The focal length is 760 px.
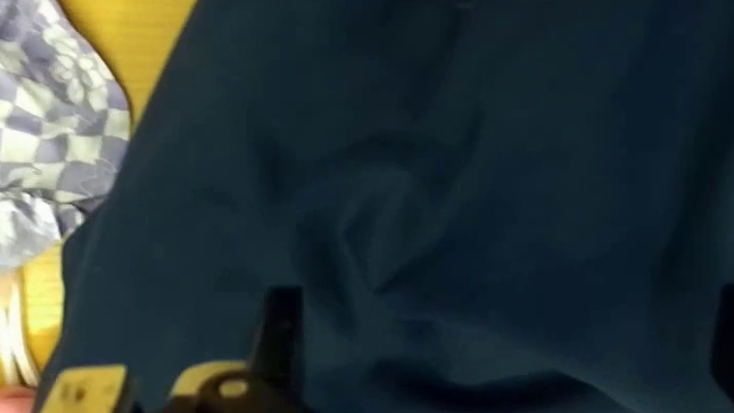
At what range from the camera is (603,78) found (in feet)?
0.64

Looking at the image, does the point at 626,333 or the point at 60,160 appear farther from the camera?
the point at 60,160

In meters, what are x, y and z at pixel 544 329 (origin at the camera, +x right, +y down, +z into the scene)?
(0.048, 0.034, 0.206)

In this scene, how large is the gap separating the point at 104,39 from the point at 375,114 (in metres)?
0.19

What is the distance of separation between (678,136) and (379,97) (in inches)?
3.09

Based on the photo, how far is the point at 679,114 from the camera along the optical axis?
0.642 feet

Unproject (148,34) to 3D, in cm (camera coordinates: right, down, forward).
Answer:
(-9.7, -7.6, 34.2)

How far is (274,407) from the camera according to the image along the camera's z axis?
10.9 centimetres

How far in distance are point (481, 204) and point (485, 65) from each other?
0.120 ft

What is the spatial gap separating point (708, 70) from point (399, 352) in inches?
4.37

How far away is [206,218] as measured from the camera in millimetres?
208

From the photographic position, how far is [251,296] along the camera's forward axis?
212mm

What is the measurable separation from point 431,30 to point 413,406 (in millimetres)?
106

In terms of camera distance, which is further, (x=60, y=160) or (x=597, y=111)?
(x=60, y=160)

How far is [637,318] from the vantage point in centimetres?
20.4

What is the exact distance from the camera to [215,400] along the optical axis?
4.32 inches

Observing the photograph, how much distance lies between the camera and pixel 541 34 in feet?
0.63

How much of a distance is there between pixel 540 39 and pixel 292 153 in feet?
0.23

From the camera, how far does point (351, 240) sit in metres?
0.21

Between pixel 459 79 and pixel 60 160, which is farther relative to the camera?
pixel 60 160

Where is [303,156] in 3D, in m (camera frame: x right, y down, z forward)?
(-0.017, -0.013, 0.205)
